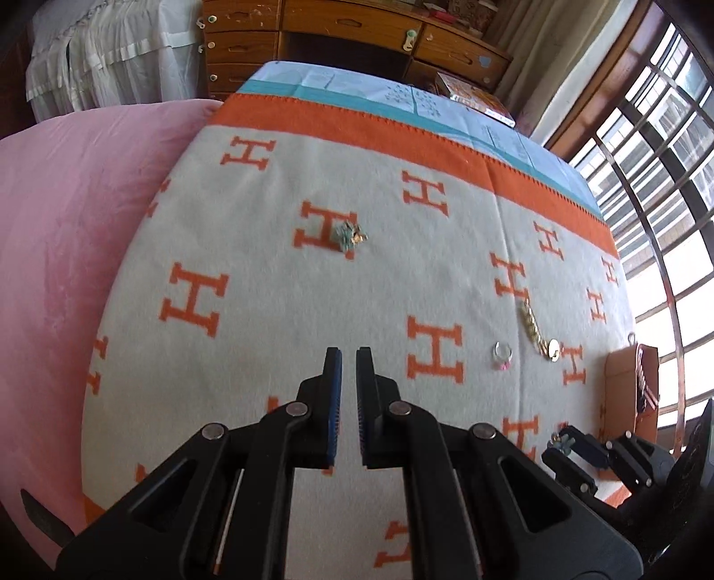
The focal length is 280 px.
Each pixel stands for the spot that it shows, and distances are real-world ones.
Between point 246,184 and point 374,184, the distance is 0.11 m.
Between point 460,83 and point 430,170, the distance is 0.71 m.
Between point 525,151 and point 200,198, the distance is 0.47 m.
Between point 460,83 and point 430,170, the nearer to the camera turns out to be point 430,170.
